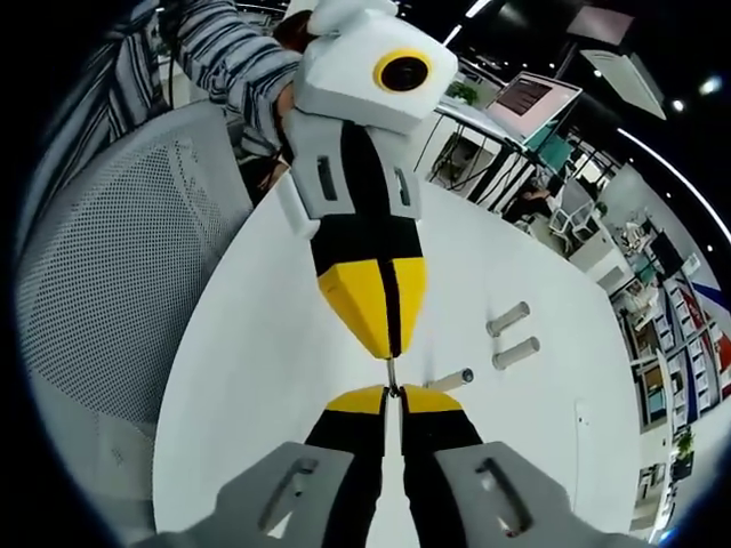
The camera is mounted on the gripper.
Depth ordering question: point 232,324 in front of point 388,137 relative to the camera? Yes or no?
Answer: no
Of the two, point 497,218 and point 553,202, which is closest to the camera?
Answer: point 497,218
distance from camera to point 287,317? No need to be exact. Write numbers in words.
Answer: twenty-two centimetres
Please compute the straight-line distance between point 287,317 and point 553,202. No need to be exact. Write numbers in words.
Answer: two hundred forty-seven centimetres
Say how much deeper point 454,248 sits than point 259,280. No need to be exact. Write numbers in words.
Answer: fifteen centimetres
What is the direct line distance between point 454,248 and point 259,280? No need to be exact. Write numbers in words.
Answer: twenty-nine centimetres
